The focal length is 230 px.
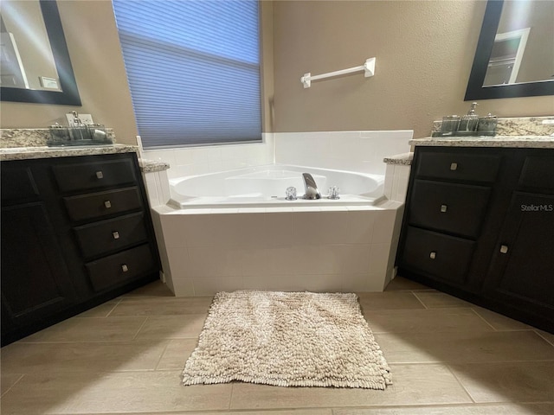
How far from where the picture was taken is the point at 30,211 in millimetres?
964

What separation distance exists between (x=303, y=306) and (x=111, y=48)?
1.92 meters

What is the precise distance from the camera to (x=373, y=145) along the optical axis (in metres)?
1.83

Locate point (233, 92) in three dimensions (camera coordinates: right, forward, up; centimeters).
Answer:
(-42, 219, 111)

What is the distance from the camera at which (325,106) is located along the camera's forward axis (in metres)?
2.04

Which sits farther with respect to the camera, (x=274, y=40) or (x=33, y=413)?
(x=274, y=40)

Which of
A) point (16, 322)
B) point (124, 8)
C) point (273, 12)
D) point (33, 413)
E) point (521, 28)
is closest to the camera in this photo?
point (33, 413)

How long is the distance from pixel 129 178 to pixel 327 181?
148 centimetres

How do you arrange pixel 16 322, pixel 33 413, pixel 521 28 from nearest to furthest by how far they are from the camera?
pixel 33 413
pixel 16 322
pixel 521 28

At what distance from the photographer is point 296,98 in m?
2.23

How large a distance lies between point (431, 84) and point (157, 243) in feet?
6.79

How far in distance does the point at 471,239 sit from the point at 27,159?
203 centimetres

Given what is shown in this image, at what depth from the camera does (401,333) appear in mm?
1061

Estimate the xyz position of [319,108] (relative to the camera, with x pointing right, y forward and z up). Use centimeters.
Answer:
(40, 209, 92)

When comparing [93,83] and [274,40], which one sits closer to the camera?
[93,83]

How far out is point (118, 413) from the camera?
0.77m

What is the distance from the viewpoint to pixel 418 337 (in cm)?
104

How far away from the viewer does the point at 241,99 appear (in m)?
2.25

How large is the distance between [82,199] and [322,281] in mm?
1307

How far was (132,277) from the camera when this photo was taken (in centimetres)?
132

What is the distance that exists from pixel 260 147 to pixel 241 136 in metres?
0.22

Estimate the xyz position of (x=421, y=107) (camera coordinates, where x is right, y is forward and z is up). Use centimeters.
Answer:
(102, 159, 70)

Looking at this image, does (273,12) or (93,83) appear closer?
(93,83)
